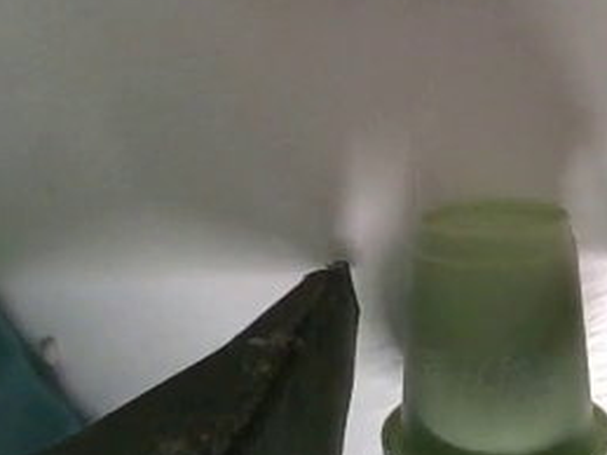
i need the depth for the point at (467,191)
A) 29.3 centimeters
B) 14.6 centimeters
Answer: B
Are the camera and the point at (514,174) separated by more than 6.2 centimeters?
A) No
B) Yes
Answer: B
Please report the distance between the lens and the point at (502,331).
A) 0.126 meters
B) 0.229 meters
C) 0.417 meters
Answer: A
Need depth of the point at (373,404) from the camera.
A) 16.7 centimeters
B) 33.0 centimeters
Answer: A
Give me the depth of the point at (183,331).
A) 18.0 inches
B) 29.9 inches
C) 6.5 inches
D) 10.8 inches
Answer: C
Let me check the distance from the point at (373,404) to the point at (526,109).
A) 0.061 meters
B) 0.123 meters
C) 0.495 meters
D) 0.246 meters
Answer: A
